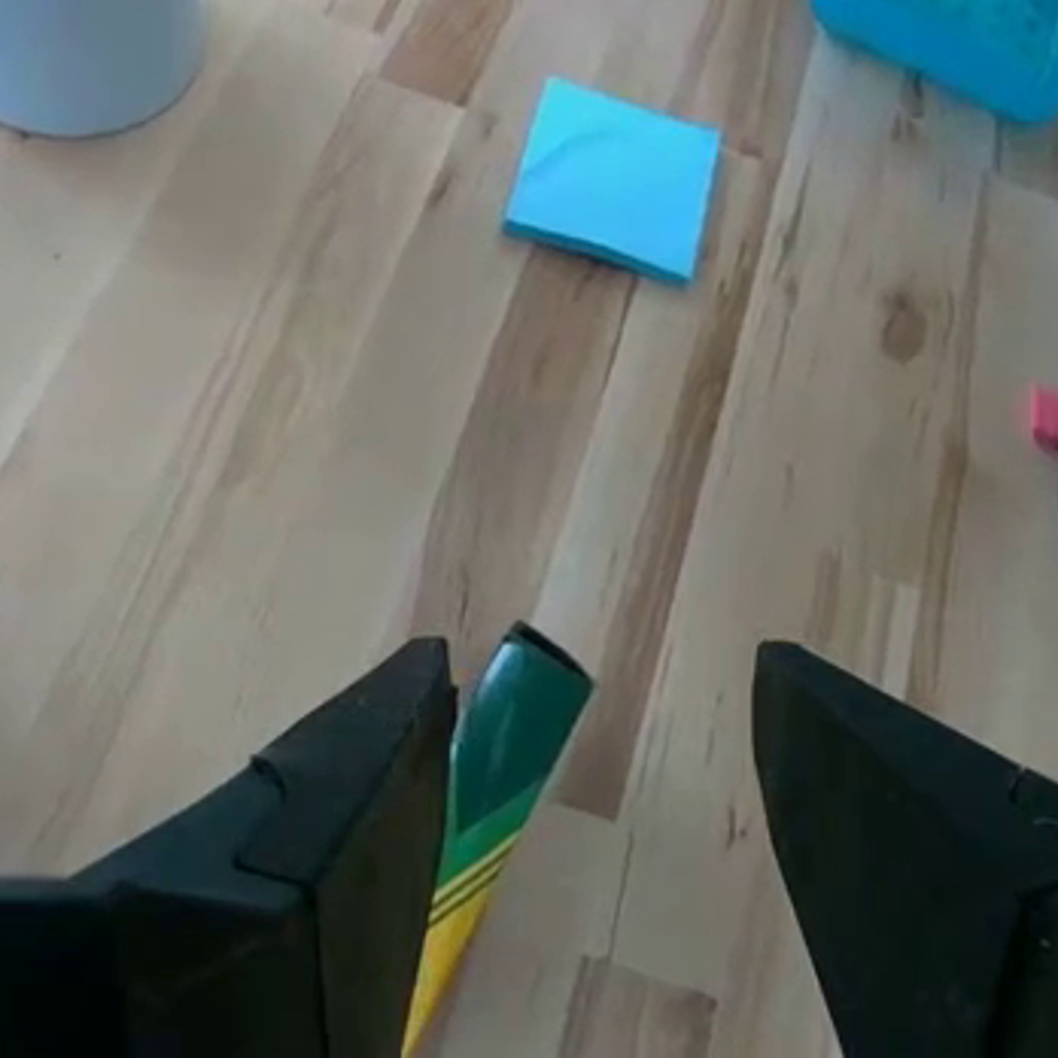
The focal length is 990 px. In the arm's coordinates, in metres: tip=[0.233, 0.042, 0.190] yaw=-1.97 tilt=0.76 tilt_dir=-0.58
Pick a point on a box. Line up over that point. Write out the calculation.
Box: pixel (500, 761)
Spot straight below the gripper: (476, 820)
Error right in the image ~ 0.006 m
Error up in the image ~ 0.014 m
Image right, in the arm's axes = (cos(yaw), sin(yaw)) = (cos(-1.97), sin(-1.97)) = (-0.389, -0.921)
Image up, in the arm's axes = (-sin(yaw), cos(yaw)) = (0.921, -0.389)
Move = error right * image right + error up * image up = 0.006 * (-0.389, -0.921) + 0.014 * (0.921, -0.389) = (0.011, -0.011) m
Target = tip + move = (0.233, 0.042) + (0.011, -0.011) = (0.244, 0.031) m
Length of the move = sqrt(0.011**2 + (-0.011)**2) = 0.016 m
Lined up before moving (within 0.02 m)? 0.016 < 0.02, so yes
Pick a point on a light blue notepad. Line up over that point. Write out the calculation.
Light blue notepad: pixel (612, 174)
Spot straight below the gripper: (476, 820)
Error right in the image ~ 0.057 m
Error up in the image ~ 0.256 m
Image right, in the arm's axes = (cos(yaw), sin(yaw)) = (cos(-1.97), sin(-1.97)) = (-0.389, -0.921)
Image up, in the arm's axes = (-sin(yaw), cos(yaw)) = (0.921, -0.389)
Move = error right * image right + error up * image up = 0.057 * (-0.389, -0.921) + 0.256 * (0.921, -0.389) = (0.214, -0.152) m
Target = tip + move = (0.233, 0.042) + (0.214, -0.152) = (0.447, -0.110) m
Length of the move = sqrt(0.214**2 + (-0.152)**2) = 0.262 m
Lined up before moving (within 0.02 m)? 0.262 >= 0.02, so no
